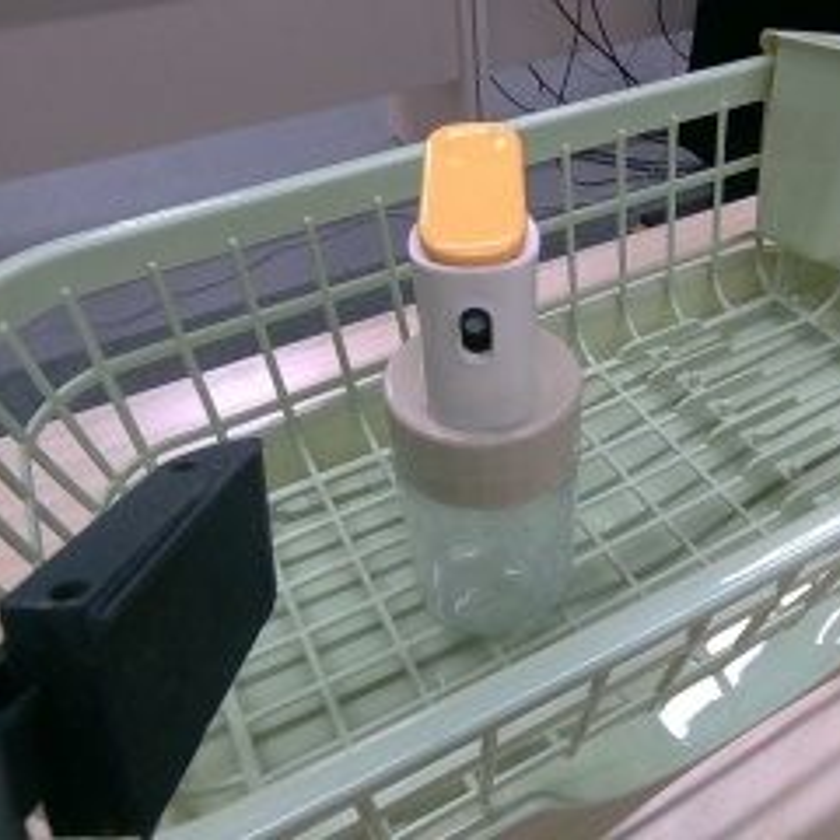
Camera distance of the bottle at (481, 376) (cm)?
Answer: 19.6 cm
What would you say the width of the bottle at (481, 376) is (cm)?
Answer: 5.7 cm
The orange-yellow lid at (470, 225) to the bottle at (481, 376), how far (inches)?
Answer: 1.5 in
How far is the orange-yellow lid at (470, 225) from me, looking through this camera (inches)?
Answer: 7.0 in
